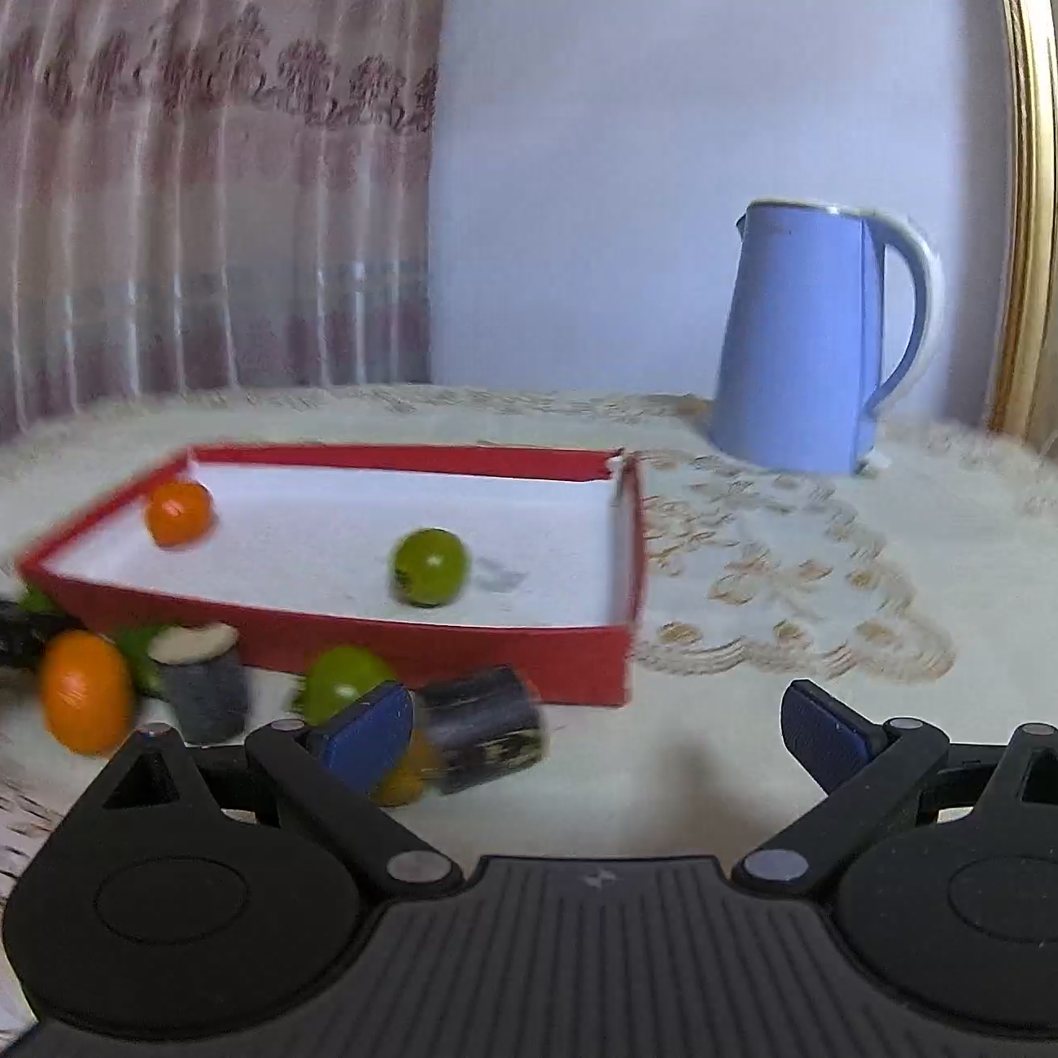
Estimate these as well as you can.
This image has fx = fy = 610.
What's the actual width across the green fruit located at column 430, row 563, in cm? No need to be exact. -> Something like 3 centimeters.
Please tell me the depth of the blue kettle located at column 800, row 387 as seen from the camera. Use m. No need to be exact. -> About 0.47 meters from the camera.
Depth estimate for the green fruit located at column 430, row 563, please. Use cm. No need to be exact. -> Depth: 26 centimeters.
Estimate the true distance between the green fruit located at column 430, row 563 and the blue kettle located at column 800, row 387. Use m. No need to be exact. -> They're about 0.34 meters apart.
